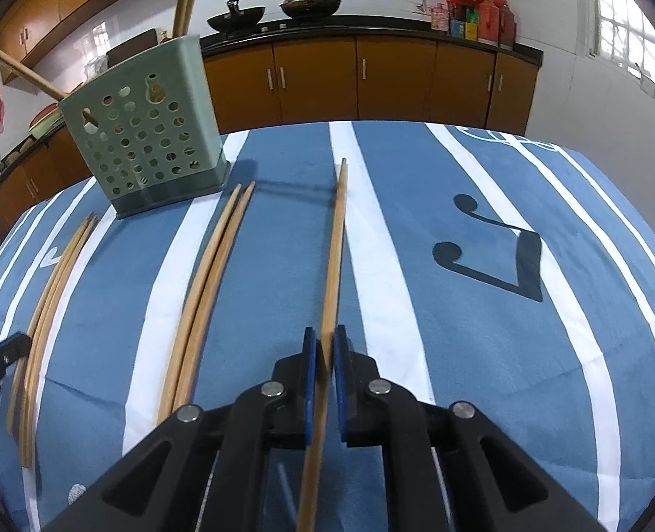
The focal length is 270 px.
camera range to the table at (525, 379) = 10.5cm
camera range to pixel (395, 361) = 12.1cm
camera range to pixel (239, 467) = 4.6cm
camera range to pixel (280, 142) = 28.3cm
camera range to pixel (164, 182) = 20.5cm
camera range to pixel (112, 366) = 11.8cm
